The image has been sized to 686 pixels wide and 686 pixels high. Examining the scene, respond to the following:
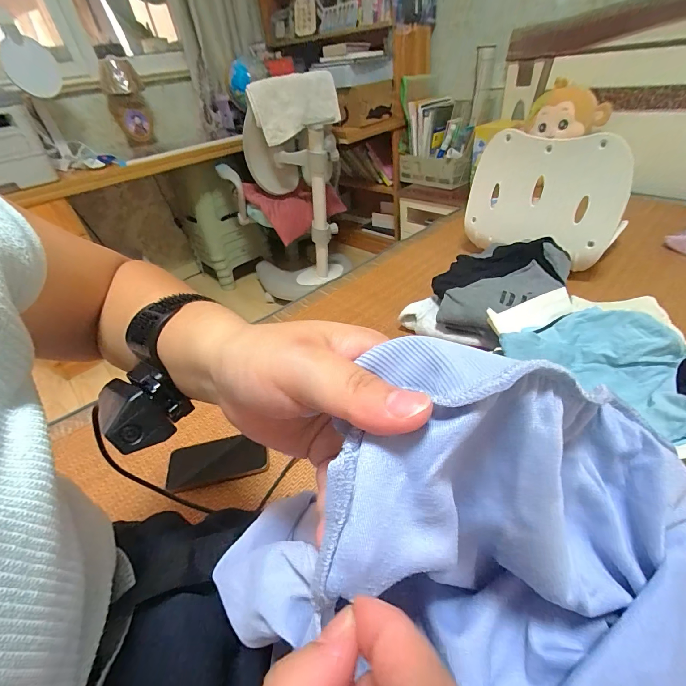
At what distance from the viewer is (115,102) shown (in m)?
1.646

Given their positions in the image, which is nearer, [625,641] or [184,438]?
[625,641]

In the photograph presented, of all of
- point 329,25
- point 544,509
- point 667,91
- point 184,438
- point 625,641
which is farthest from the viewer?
point 329,25

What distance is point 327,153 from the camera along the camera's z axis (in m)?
1.330

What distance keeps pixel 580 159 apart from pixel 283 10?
1906mm

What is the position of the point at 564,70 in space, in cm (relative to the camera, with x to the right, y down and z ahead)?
(81.6, -100.1, 130.3)

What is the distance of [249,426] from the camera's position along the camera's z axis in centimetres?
17.4

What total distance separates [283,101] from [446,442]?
58.33 inches

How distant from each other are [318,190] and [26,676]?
148.2cm

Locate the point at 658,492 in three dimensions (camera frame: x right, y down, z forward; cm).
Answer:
(17.7, 8.4, 19.2)

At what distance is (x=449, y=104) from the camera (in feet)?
5.435

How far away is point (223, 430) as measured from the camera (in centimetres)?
62.1

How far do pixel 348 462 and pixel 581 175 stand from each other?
0.913 meters

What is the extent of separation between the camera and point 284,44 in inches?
76.36

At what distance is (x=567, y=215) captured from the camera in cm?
80.4

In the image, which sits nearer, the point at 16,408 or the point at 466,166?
the point at 16,408

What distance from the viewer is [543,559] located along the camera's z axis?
0.163m

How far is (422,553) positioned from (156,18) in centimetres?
289.5

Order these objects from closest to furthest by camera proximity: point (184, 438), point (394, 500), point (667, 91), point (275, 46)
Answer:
point (394, 500) < point (184, 438) < point (667, 91) < point (275, 46)

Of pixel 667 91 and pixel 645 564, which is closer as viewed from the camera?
pixel 645 564

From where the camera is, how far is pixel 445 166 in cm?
159.8

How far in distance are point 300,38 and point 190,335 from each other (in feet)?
7.538

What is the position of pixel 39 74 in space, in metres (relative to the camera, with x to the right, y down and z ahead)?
(-1.132, -0.996, 1.346)
